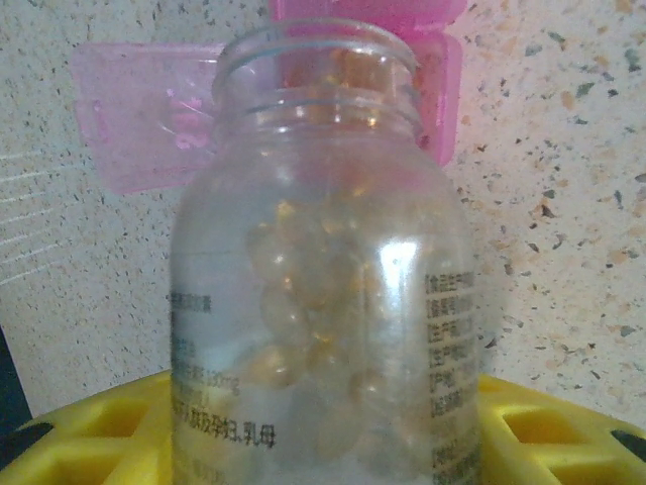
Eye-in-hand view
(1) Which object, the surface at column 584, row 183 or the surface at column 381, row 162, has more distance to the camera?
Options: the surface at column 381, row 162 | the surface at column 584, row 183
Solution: the surface at column 584, row 183
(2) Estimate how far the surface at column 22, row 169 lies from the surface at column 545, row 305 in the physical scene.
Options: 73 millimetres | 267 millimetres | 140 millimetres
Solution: 267 millimetres
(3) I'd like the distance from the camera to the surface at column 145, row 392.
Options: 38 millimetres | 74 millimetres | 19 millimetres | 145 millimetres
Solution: 74 millimetres
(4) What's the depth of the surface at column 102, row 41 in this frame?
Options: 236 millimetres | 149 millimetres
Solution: 149 millimetres
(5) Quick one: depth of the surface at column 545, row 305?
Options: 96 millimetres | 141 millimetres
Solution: 96 millimetres
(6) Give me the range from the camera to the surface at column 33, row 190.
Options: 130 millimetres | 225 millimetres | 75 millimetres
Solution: 225 millimetres
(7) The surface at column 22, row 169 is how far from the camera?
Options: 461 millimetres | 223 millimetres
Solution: 223 millimetres
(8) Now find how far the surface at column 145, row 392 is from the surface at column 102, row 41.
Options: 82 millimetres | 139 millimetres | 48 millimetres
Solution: 139 millimetres
